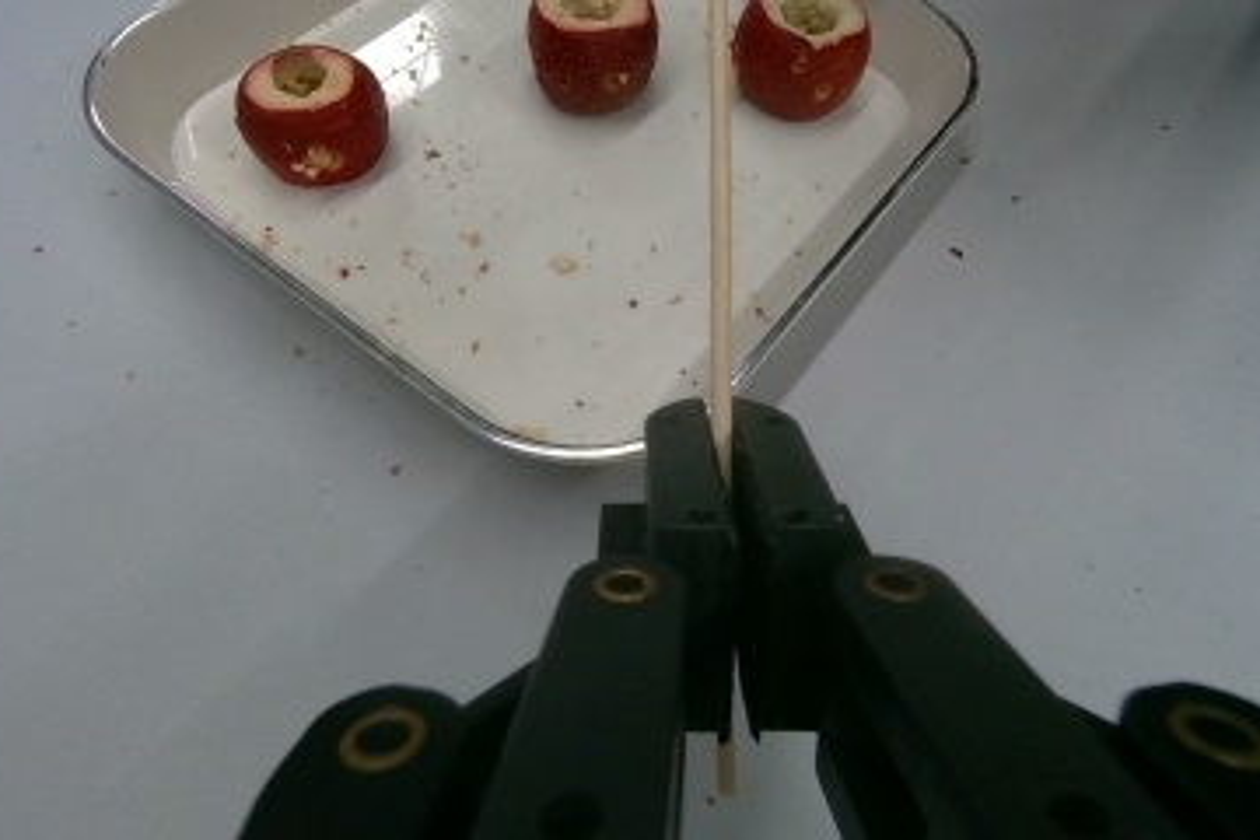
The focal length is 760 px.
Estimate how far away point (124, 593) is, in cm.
12.2
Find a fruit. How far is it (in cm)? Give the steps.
Location: (593, 47)
Opposite edges: (533, 57), (656, 57)
Size in the image = 656 − 533 = 123 px
True size ≈ 2.7 cm
Distance = focal length × true size ÷ size in the image = 760 × 2.7 ÷ 123 = 16.7 cm
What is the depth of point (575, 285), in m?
0.153
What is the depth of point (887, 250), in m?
0.166
